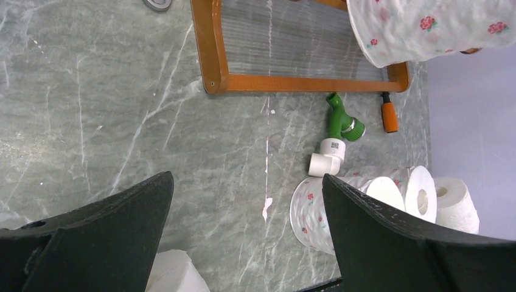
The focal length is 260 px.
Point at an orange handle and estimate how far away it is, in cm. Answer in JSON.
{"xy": [389, 117], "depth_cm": 55.6}
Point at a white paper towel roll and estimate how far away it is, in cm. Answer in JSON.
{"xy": [457, 216], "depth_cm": 55.6}
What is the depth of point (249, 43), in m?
0.357
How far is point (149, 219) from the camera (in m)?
0.116
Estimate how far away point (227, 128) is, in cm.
32.7
